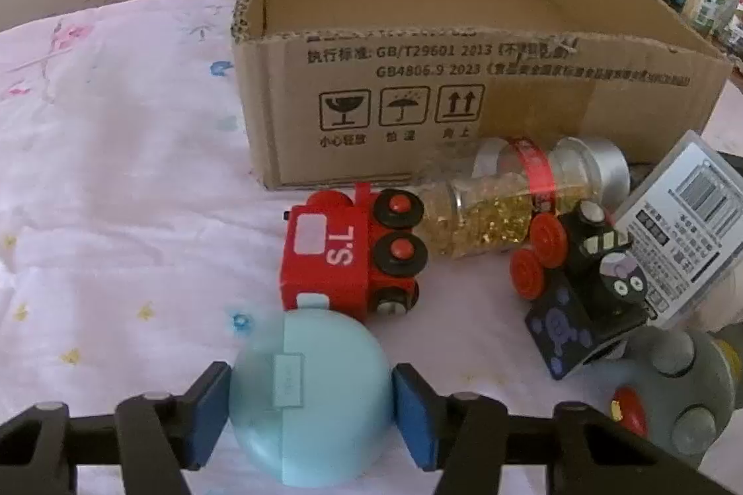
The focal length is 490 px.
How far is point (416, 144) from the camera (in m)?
0.204
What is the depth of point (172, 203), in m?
0.211
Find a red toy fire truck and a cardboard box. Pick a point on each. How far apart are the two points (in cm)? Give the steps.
Red toy fire truck: pixel (350, 258), depth ~ 16.2 cm
Cardboard box: pixel (386, 38), depth ~ 16.1 cm
Difference in the image plane ~ 7.9 cm
Depth difference = 16.2 - 16.1 = 0.1 cm
Distance = sqrt(difference in the image plane**2 + depth difference**2) = sqrt(7.9**2 + 0.1**2) = 7.9 cm
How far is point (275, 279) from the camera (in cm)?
18.9
